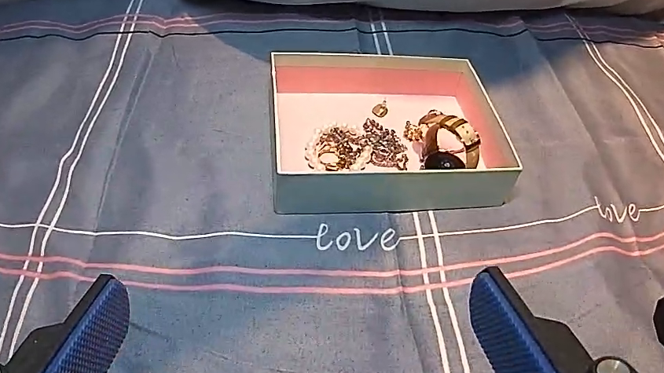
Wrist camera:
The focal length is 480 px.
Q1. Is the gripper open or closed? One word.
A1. Open

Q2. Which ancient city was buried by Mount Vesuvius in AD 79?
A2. Pompeii was buried by the eruption of Mount Vesuvius in AD 79.

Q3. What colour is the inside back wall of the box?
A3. The inside back wall of the box is pink.

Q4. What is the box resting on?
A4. It is resting on a fabric cover, which looks like bedding, with stripes and writing on it.

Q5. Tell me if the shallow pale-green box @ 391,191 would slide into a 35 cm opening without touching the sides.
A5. yes

